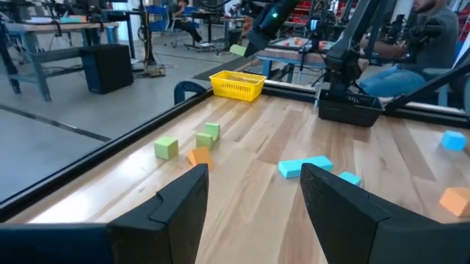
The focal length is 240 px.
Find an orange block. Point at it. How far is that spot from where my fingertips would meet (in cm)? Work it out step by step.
Where the fingertips would meet: at (258, 175), depth ≈ 11.0 cm
Orange block: at (454, 201), depth ≈ 33.4 cm
Forward = object depth - fingertip depth = 33.4 - 11.0 = 22.4 cm
Right of the fingertips ≈ 29.9 cm
Down from the fingertips ≈ 7.6 cm
Distance = √(forward² + right² + down²) = √(22.4² + 29.9² + 7.6²) = 38.1 cm
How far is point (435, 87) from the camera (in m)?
0.596
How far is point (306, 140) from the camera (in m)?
0.507
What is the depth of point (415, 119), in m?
0.645
